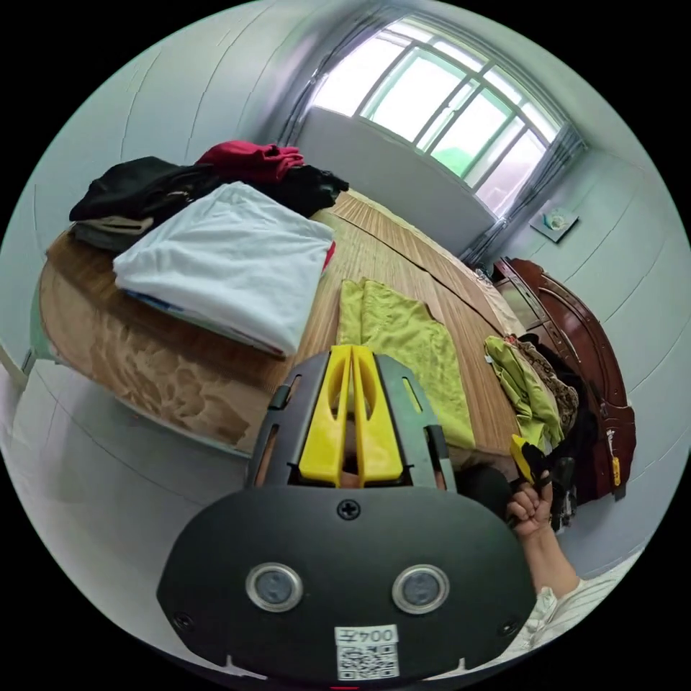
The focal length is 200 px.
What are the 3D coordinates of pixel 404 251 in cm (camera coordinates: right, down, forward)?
(29.2, -51.1, 94.4)

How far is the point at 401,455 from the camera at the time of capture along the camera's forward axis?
6.6cm

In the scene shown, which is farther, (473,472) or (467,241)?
(467,241)

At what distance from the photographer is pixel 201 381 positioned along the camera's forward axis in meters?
0.250

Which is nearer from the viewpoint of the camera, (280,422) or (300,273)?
(280,422)

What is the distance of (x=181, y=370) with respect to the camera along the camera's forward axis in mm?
239

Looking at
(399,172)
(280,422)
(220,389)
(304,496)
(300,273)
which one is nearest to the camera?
(304,496)

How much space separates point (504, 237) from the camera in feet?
6.761

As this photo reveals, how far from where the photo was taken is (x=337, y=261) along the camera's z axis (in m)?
0.563

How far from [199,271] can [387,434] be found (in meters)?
0.331

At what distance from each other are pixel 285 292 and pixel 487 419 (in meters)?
0.625

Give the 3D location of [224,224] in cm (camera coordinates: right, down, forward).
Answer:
(-24.3, -24.9, 31.0)

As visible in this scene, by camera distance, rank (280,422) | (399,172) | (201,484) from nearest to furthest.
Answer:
(280,422)
(201,484)
(399,172)

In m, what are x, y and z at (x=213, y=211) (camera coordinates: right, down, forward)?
(-0.284, -0.296, 0.311)

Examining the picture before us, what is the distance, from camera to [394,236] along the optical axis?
1.030m

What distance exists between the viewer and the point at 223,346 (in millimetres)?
272

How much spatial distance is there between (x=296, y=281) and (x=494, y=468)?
2.141ft

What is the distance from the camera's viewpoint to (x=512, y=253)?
6.445 feet

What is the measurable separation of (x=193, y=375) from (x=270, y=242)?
290 millimetres

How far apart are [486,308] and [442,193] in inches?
68.51

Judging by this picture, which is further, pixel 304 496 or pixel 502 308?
pixel 502 308

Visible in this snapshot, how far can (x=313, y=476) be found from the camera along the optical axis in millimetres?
60

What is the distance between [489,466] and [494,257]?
291.2 centimetres
